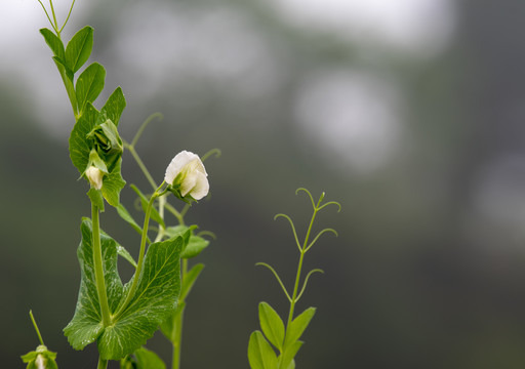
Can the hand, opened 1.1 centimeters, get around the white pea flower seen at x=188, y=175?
Nope
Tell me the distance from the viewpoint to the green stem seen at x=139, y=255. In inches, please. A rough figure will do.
13 inches
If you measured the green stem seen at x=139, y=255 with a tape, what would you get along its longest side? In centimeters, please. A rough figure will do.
6 centimeters
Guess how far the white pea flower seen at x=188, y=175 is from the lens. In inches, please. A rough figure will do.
13 inches
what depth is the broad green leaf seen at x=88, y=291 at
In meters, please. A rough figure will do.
0.35 meters
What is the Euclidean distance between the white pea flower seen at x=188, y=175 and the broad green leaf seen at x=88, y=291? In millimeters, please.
69 millimeters
